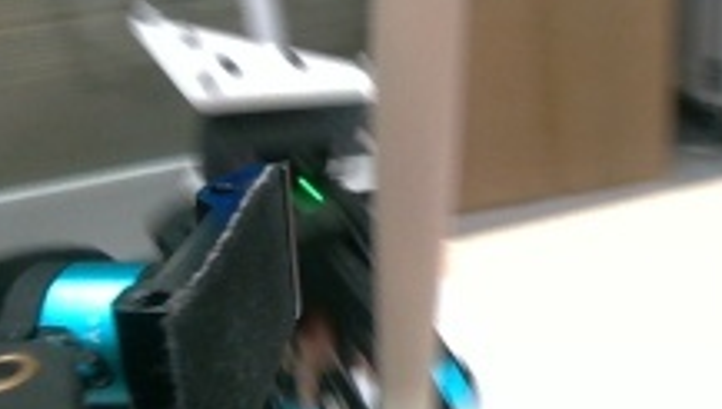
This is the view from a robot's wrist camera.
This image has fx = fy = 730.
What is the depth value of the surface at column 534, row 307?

The camera is 0.54 meters from the surface at column 534, row 307.

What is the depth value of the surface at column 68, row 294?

The camera is 0.08 meters from the surface at column 68, row 294.

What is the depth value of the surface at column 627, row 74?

The camera is 1.84 meters from the surface at column 627, row 74.

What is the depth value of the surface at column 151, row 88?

The camera is 2.57 meters from the surface at column 151, row 88.

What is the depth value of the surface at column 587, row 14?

The camera is 1.76 meters from the surface at column 587, row 14.

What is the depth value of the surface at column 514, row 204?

The camera is 1.99 meters from the surface at column 514, row 204.

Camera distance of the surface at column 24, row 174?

Looks like 2.65 meters.

